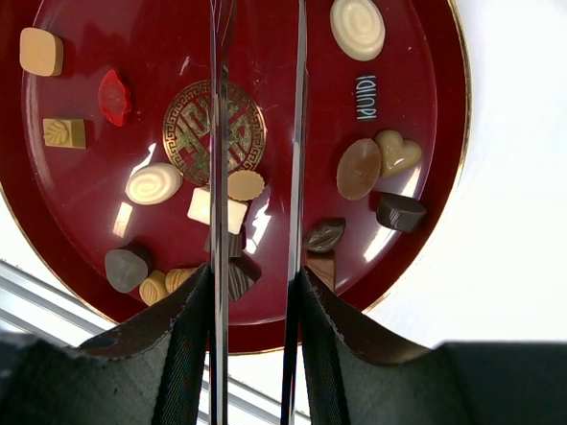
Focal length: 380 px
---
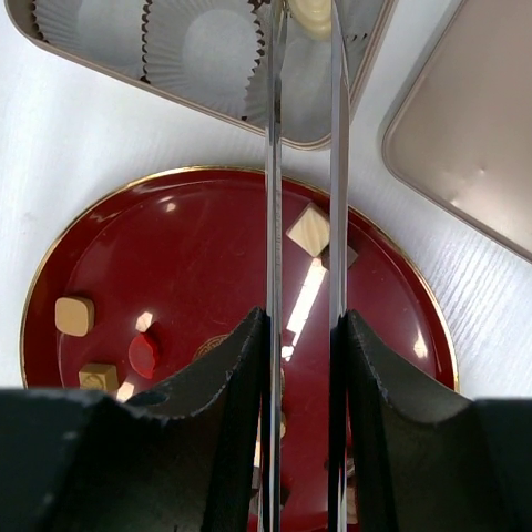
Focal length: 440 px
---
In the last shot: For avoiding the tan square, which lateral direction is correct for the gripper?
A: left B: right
B: right

